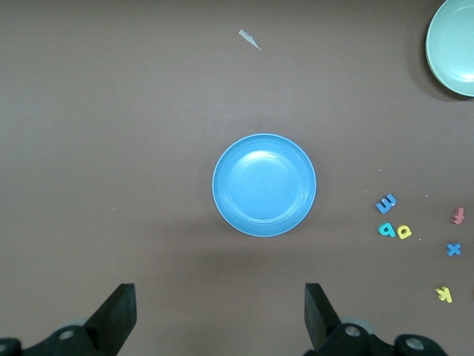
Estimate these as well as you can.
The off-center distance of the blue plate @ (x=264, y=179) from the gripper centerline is 6 centimeters to the right.
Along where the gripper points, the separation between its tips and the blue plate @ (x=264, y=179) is 40 centimeters.
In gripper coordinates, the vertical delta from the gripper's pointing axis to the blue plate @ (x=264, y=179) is 3 centimeters up.
